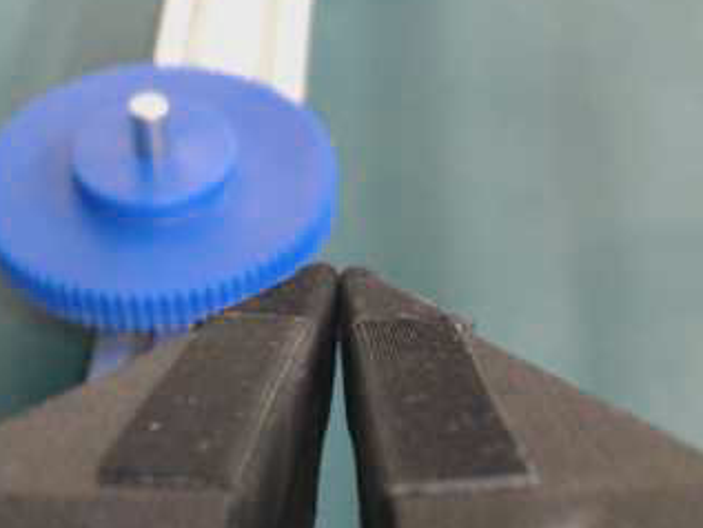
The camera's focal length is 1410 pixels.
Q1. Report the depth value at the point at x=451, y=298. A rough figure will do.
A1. About 52 centimeters

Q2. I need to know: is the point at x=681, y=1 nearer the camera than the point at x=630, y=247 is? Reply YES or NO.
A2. NO

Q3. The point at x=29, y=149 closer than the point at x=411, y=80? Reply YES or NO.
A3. YES

